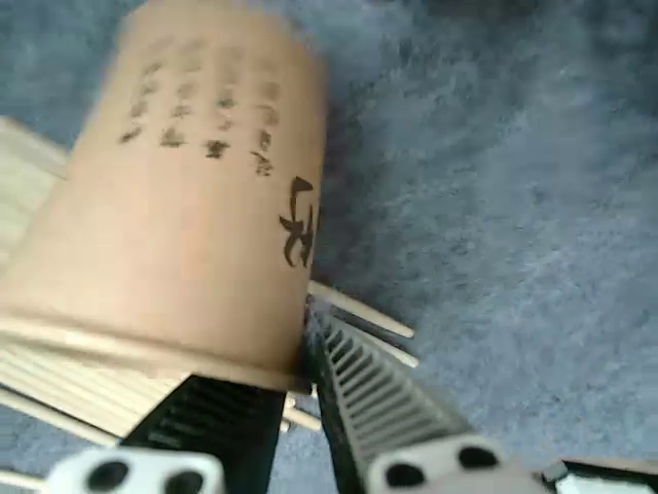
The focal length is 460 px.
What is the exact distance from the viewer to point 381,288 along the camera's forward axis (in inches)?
7.83

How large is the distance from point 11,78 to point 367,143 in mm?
122

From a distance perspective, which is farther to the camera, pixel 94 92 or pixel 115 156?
pixel 94 92

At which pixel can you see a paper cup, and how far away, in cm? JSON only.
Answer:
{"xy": [195, 196], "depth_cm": 9.8}

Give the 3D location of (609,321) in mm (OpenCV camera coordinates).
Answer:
(126, 33, 209)

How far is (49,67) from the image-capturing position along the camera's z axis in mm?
154

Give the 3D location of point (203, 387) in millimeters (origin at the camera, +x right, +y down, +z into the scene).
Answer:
(-26, 29, 97)

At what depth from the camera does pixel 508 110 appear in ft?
0.533

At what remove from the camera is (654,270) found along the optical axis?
196 mm

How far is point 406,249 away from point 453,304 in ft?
0.115

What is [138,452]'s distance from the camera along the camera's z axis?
0.248 feet

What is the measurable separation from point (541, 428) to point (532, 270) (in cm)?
9.9

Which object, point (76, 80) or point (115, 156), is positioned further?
point (76, 80)

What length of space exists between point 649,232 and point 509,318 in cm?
6.5

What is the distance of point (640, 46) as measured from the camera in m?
0.153

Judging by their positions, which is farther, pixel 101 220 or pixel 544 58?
pixel 544 58

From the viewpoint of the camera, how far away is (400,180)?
175mm

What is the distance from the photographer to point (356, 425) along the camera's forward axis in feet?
0.288
